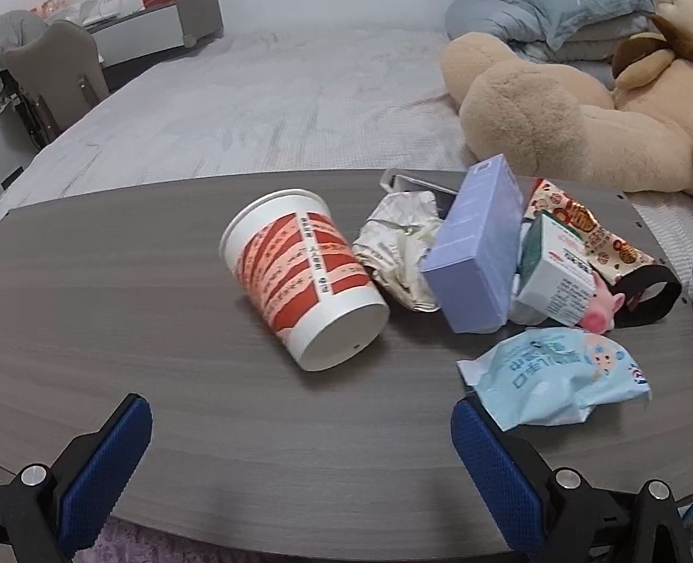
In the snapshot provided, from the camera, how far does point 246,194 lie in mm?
323

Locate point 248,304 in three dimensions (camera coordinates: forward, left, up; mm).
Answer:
(235, 63, -15)

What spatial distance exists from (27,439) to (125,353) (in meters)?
0.096

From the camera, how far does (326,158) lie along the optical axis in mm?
554

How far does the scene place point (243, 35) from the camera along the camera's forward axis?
4.664 ft

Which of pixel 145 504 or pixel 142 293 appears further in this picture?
pixel 142 293

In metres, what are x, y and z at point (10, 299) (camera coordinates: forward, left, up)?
(0.243, 0.311, -0.014)

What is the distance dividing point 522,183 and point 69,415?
415 millimetres

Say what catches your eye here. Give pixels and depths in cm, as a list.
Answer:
- grey wooden tabletop (119, 325): 22.4 cm
- paper cup (305, 282): 17.3 cm
- small white box (555, 279): 17.1 cm
- bed (278, 117): 67.3 cm
- purple box (476, 245): 17.1 cm

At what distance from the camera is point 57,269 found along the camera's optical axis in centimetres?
26.8

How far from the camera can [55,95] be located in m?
0.995

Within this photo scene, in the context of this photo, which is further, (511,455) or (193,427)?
(193,427)

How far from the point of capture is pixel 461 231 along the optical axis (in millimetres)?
191

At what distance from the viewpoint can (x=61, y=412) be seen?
176 millimetres

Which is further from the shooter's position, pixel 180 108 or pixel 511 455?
pixel 180 108

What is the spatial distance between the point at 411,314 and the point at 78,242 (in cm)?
30.8

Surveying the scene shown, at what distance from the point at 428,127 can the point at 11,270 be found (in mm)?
670

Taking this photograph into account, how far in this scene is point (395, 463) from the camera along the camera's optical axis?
0.542 ft
